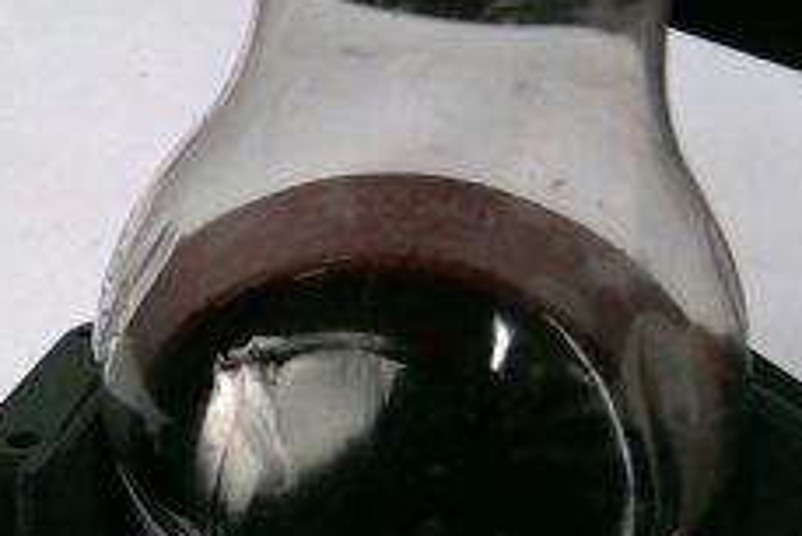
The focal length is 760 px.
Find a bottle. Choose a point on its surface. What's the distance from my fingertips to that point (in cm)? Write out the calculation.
Where the fingertips would meet: pixel (404, 371), depth ≈ 11.2 cm
Bottle: pixel (422, 348), depth ≈ 6.5 cm
Forward = object depth - fingertip depth = 6.5 - 11.2 = -4.7 cm
Right of the fingertips ≈ -0.3 cm
Down from the fingertips ≈ -0.3 cm
Total distance = √(forward² + right² + down²) = √((-4.7)² + (-0.3)² + (-0.3)²) = 4.7 cm
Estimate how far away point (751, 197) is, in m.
0.33
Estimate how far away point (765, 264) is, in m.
0.30
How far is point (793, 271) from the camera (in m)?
0.30
